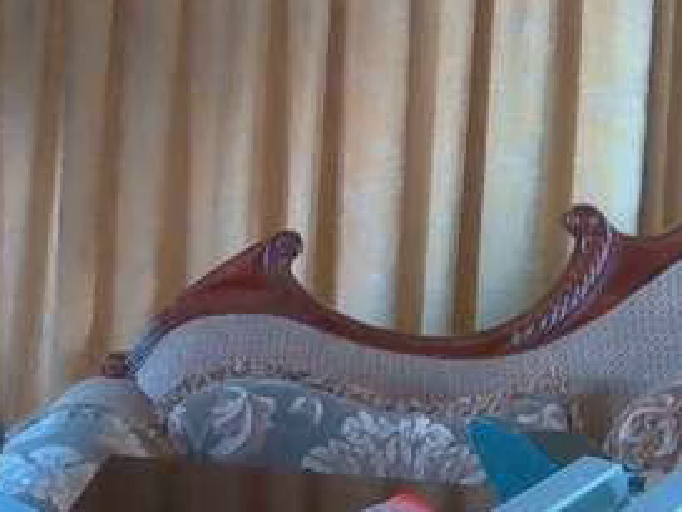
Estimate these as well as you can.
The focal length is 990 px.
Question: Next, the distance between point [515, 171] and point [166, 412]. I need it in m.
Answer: 1.16 m

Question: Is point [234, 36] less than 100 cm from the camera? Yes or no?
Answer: no

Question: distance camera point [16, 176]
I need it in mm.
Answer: 2443 mm

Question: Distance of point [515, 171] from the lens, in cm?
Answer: 246 cm

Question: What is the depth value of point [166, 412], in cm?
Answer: 168 cm

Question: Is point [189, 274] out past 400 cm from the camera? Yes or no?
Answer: no

